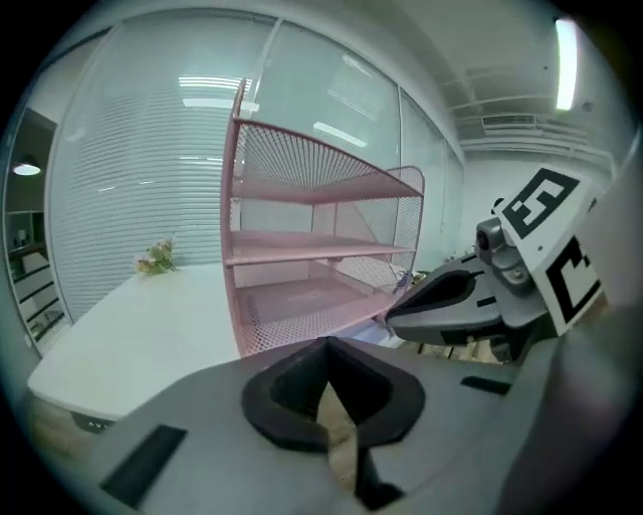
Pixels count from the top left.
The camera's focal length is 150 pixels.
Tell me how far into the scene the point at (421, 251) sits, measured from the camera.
1.430 m
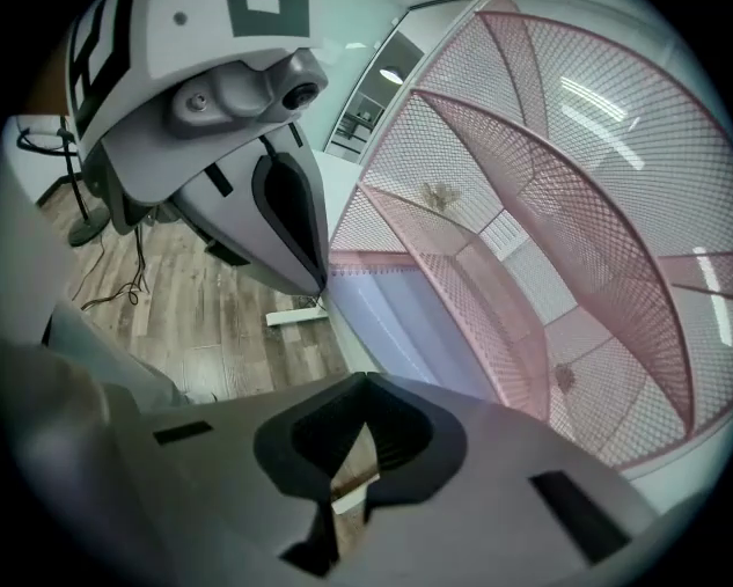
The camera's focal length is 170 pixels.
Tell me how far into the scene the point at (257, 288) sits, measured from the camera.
0.907 m
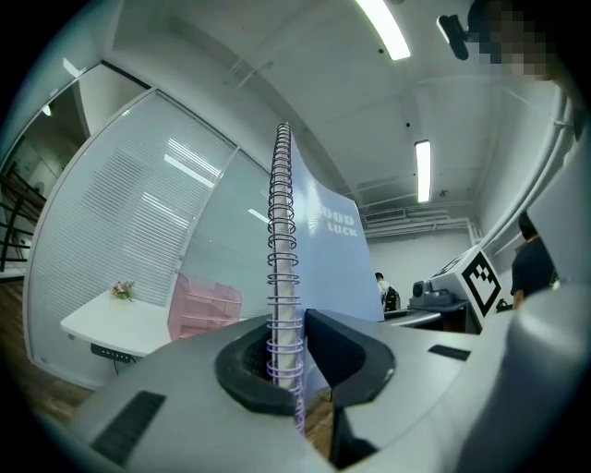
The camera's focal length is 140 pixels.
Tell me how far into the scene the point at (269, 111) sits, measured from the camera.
1.668 m
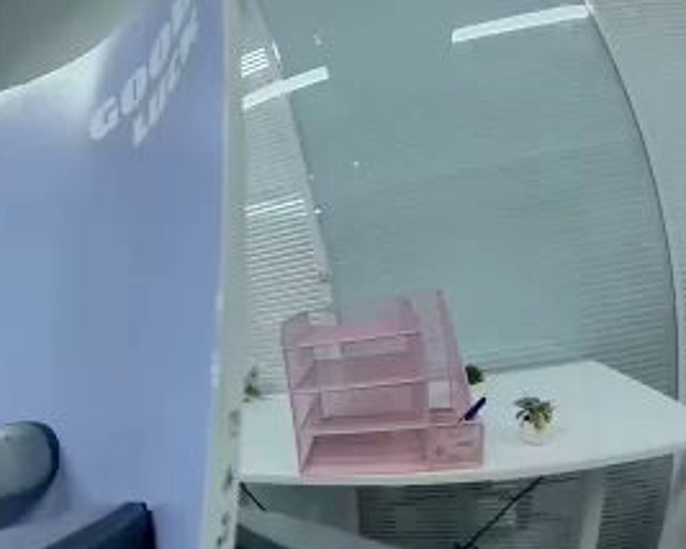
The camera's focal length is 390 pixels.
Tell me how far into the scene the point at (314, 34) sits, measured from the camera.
1.305 m
